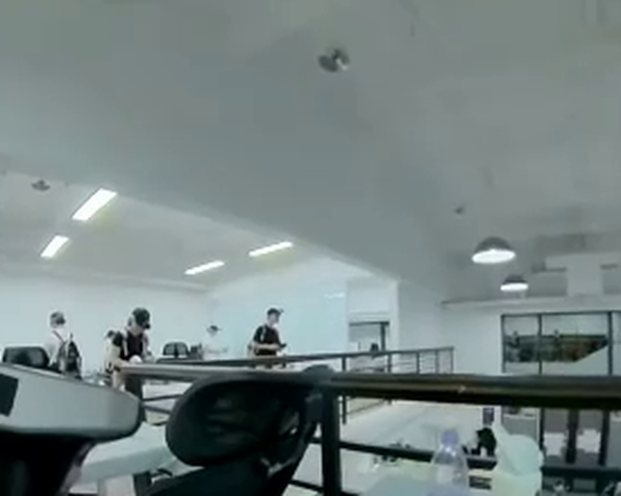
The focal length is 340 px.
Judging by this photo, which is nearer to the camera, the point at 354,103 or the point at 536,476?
the point at 536,476

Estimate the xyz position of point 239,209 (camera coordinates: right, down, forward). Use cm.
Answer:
(-59.3, -33.2, 292.6)

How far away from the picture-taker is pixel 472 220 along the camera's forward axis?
504.1 cm

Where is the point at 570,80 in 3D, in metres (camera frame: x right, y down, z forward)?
(2.263, -1.675, 2.664)

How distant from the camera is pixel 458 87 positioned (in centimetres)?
304.3

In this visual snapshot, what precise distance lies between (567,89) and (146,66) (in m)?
3.493

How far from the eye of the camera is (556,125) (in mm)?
3164

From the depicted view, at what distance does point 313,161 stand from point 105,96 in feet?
6.444

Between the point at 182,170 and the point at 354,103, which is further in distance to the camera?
the point at 354,103

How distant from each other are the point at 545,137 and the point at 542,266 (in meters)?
2.745

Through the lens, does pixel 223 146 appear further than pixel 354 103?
No

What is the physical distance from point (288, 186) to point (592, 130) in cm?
321.9

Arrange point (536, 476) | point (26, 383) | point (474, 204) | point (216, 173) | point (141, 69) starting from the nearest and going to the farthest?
point (26, 383), point (536, 476), point (141, 69), point (216, 173), point (474, 204)

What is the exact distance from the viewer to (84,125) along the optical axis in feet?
6.878

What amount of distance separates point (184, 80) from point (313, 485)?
111.02 inches

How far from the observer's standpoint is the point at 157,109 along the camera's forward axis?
244.5 centimetres

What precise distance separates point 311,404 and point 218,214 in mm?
2492

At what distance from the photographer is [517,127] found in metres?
3.329

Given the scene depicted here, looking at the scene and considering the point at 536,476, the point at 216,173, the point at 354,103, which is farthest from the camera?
the point at 354,103

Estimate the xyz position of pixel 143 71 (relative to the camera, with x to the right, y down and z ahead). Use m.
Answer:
(-1.167, -1.309, 2.355)

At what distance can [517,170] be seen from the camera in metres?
3.890

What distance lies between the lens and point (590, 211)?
425.4cm

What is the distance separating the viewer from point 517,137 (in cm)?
342.9
